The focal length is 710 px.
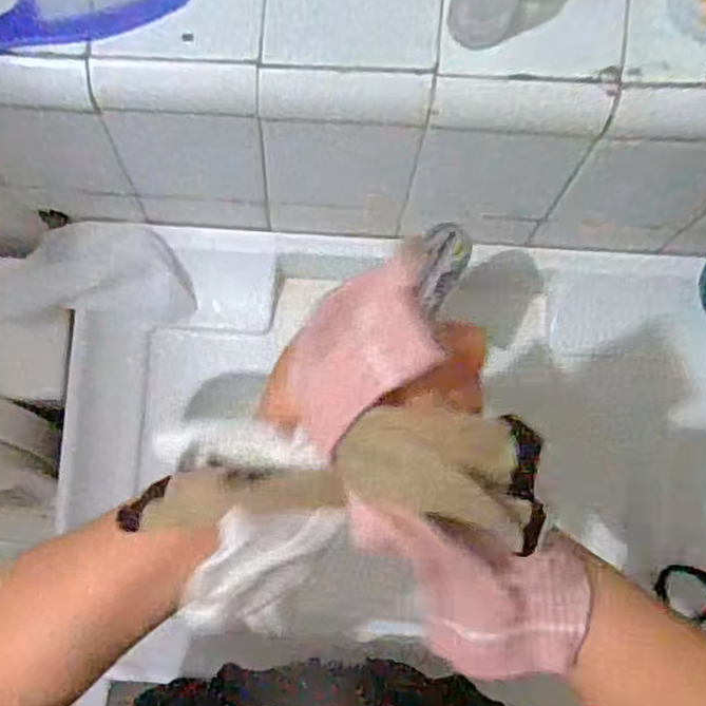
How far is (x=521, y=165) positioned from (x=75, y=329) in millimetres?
387

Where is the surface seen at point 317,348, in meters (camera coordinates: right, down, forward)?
(-0.015, 0.000, 0.288)

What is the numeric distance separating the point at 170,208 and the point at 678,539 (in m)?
0.519

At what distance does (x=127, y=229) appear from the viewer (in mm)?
625

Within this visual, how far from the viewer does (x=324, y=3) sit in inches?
19.48

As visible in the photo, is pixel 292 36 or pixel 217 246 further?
pixel 217 246

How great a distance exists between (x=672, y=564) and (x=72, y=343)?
0.560 m

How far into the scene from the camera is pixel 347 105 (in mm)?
496

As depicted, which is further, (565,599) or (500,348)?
(500,348)

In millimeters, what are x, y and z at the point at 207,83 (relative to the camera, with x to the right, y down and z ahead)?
(-95, -164, 486)

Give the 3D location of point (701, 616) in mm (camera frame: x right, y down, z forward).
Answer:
(290, 223, 595)

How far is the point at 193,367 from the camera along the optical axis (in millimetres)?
645

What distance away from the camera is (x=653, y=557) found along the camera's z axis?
62.5 centimetres

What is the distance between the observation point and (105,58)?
481 mm

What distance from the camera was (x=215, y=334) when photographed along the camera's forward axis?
0.653 meters

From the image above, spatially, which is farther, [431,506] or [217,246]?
[217,246]

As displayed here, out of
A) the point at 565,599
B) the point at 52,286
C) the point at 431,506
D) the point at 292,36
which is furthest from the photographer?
the point at 52,286

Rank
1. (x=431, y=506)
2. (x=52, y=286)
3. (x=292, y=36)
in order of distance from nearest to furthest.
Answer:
(x=431, y=506), (x=292, y=36), (x=52, y=286)

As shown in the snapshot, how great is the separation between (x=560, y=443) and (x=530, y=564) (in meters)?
0.373

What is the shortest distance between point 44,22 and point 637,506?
22.98 inches

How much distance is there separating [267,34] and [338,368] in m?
0.290

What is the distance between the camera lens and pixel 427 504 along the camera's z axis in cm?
26.6

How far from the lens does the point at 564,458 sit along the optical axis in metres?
0.665
